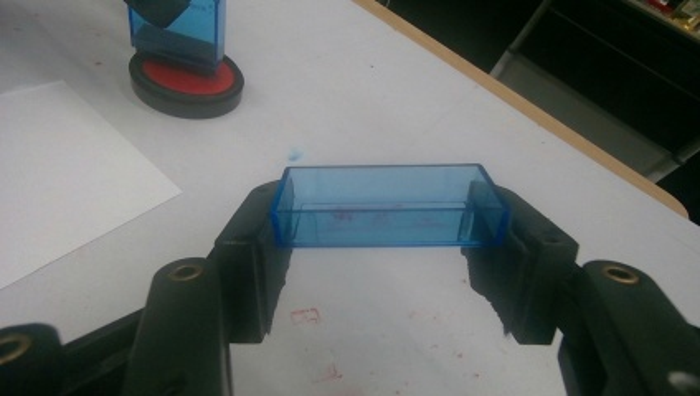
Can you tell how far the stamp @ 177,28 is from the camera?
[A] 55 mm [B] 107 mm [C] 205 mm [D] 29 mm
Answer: C
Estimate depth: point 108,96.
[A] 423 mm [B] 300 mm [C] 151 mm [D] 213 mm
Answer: D
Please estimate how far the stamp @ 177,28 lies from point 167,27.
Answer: 5 mm.
